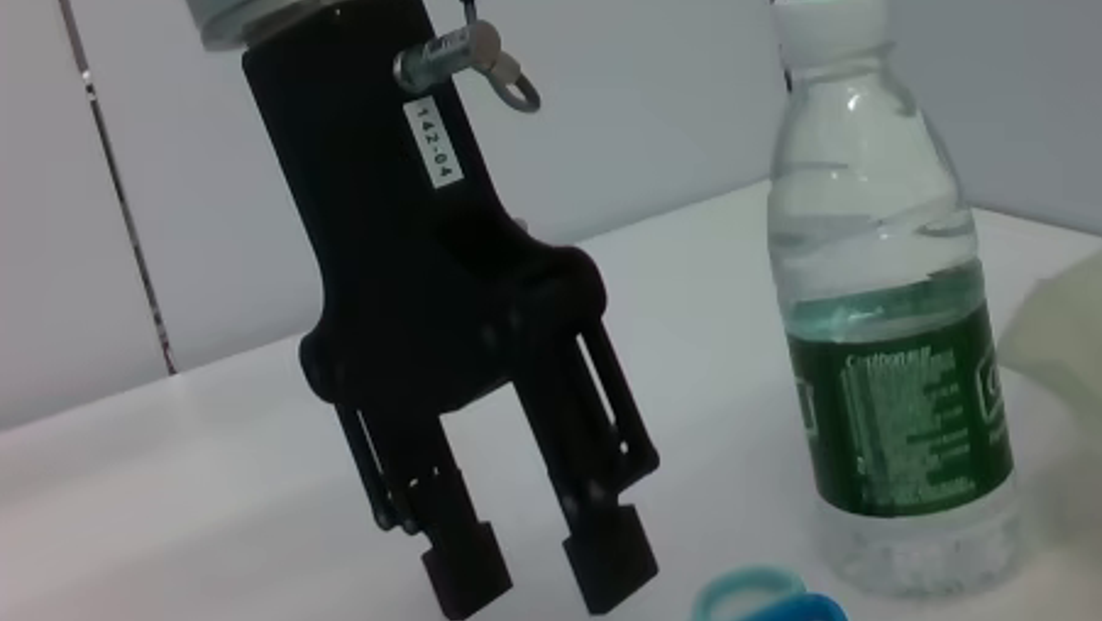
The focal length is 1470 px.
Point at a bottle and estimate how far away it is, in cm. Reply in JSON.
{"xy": [873, 250], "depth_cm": 40.8}
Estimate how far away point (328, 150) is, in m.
0.349
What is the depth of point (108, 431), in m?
0.732
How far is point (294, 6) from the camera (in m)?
0.346
